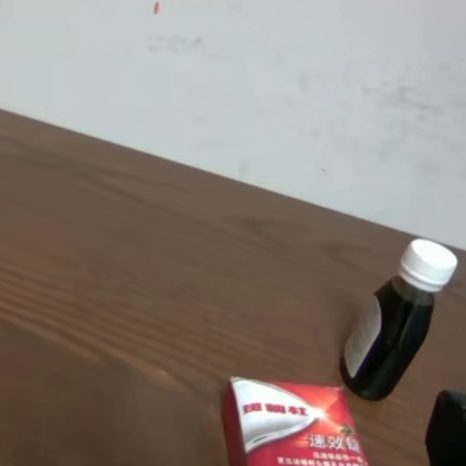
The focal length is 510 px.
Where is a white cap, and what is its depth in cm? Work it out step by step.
Position in the image: (427, 260)
Opposite edges: (416, 287), (437, 245)
Size in pixels = √((437 − 416)² + (287 − 245)²) = 47 px
Real size ≈ 2.9 cm
Distance from the camera = focal length × real size ÷ size in pixels = 510 × 2.9 ÷ 47 = 31.5 cm
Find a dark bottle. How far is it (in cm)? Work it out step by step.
Position in the image: (392, 329)
Opposite edges: (354, 393), (440, 246)
Size in pixels = √((440 − 354)² + (393 − 246)²) = 170 px
Real size ≈ 11.6 cm
Distance from the camera = focal length × real size ÷ size in pixels = 510 × 11.6 ÷ 170 = 34.8 cm
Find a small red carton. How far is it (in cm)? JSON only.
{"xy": [298, 458], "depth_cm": 25.4}
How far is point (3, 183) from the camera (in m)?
0.502
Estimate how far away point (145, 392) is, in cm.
31.8
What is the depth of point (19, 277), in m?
0.387
